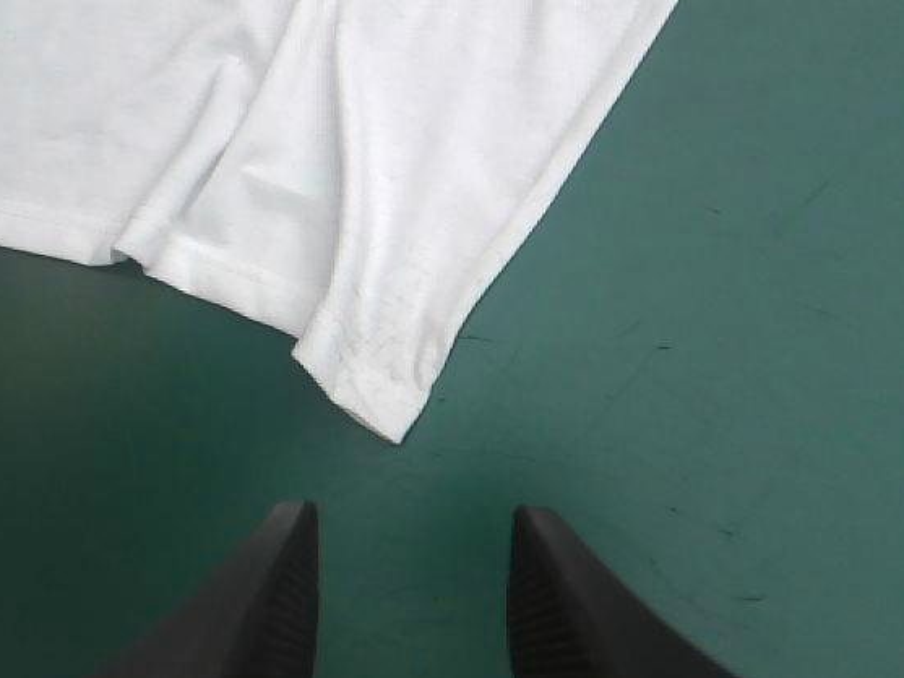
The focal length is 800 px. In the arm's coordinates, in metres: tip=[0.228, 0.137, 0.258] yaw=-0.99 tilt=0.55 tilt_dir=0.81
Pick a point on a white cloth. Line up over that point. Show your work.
White cloth: pixel (331, 169)
Going straight down, the gripper lands at: (468, 521)
Error right in the image ≈ -0.057 m
Error up in the image ≈ 0.138 m
Image right, in the arm's axes = (cos(yaw), sin(yaw)) = (cos(-0.99), sin(-0.99)) = (0.549, -0.836)
Image up, in the arm's axes = (-sin(yaw), cos(yaw)) = (0.836, 0.549)
Move = error right × image right + error up × image up = -0.057 × (0.549, -0.836) + 0.138 × (0.836, 0.549) = (0.084, 0.123) m
Goal = tip + move = (0.228, 0.137) + (0.084, 0.123) = (0.312, 0.260) m
Distance to move = √(0.084² + 0.123²) = 0.149 m
Already lined up (within 0.02 m)? 0.149 ≥ 0.02, so no
